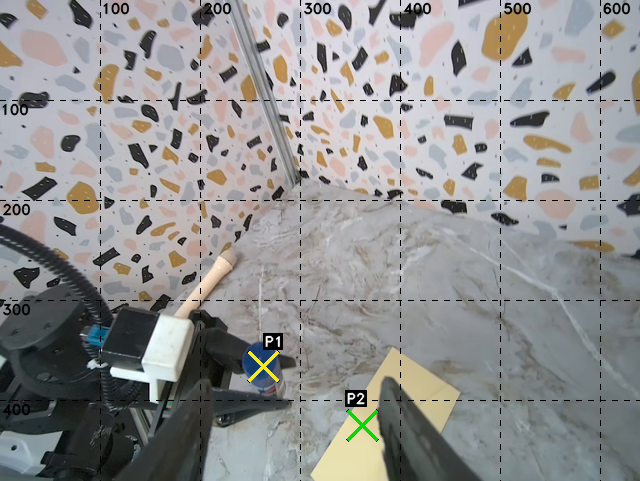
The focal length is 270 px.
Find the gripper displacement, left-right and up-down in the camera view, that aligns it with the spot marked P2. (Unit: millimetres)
103 mm right and 331 mm down in the end effector's frame.

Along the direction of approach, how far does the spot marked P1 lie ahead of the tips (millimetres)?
Roughly 72 mm.

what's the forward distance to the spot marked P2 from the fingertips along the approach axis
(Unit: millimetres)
It's 181 mm.

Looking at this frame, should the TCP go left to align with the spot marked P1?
Yes.

